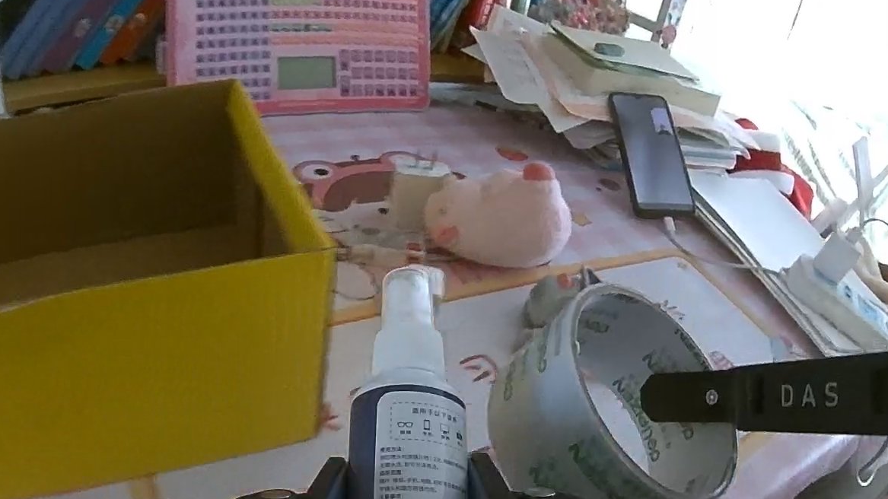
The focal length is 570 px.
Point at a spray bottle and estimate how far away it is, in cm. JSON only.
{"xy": [411, 453], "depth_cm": 13.2}
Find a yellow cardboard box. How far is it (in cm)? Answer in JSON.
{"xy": [68, 354], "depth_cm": 18.5}
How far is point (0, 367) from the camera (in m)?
0.173
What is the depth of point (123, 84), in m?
0.539
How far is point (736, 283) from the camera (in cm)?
50.4
